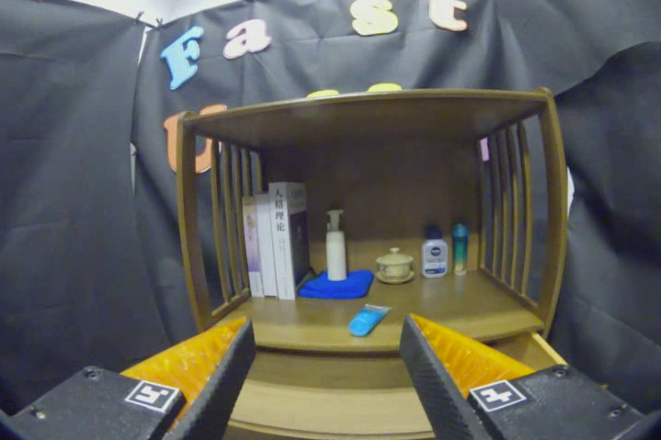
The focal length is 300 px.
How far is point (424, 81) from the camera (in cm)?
103.3
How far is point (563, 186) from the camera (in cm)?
31.1
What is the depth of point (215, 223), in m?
0.489
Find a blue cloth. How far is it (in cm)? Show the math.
Pixel: (326, 289)
Edges: (304, 284), (370, 284)
Apparent size = 370 - 304 = 66 px
Actual size ≈ 14.1 cm
Depth = focal length × actual size / apparent size = 300 × 14.1 / 66 = 64.1 cm
